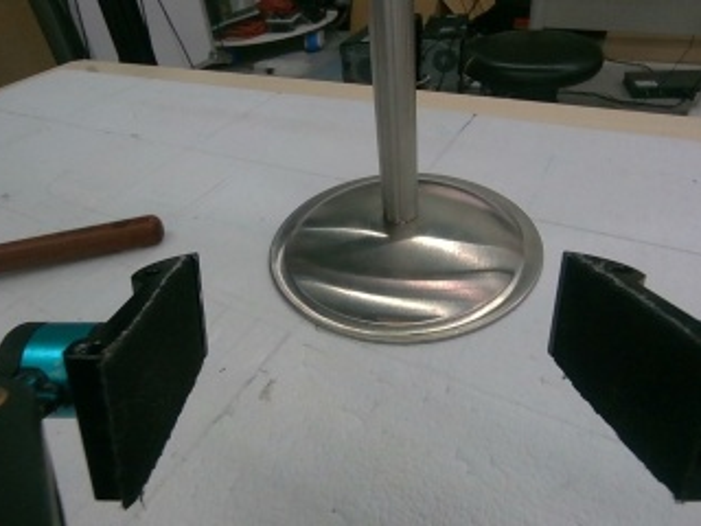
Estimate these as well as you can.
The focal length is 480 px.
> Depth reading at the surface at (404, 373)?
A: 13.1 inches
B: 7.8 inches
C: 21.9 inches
B
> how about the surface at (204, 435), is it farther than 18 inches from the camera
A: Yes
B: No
B
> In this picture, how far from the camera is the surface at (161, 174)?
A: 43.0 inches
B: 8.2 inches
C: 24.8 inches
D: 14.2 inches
D
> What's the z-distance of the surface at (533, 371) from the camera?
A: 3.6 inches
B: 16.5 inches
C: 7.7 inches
C
